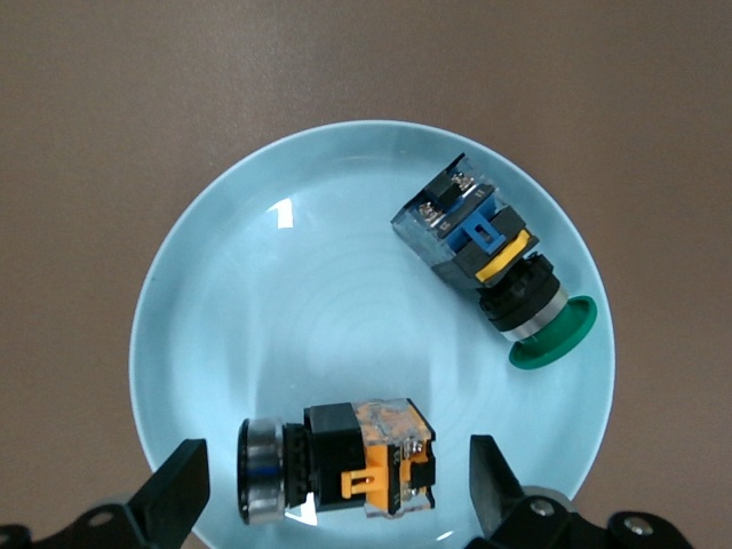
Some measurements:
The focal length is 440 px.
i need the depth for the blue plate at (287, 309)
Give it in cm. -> 18.2 cm.
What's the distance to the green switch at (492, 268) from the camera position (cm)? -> 15.0 cm.
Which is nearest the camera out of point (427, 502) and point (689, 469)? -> Point (427, 502).
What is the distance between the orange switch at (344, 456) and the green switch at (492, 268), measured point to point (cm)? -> 8.1 cm.
